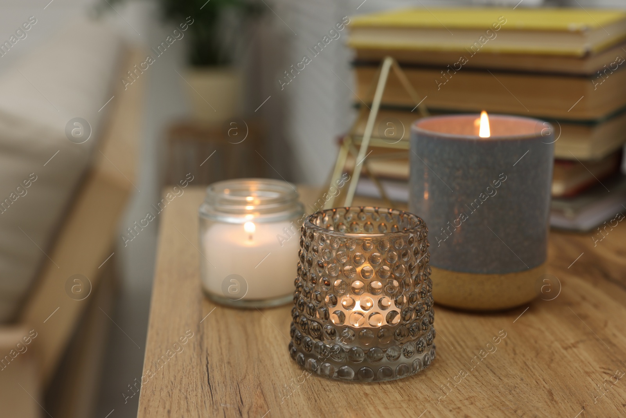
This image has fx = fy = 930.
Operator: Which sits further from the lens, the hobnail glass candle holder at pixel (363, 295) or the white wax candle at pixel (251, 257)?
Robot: the white wax candle
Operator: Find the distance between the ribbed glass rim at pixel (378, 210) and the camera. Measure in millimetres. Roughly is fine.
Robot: ~494 mm
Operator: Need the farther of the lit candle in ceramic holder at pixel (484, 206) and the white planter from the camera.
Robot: the white planter
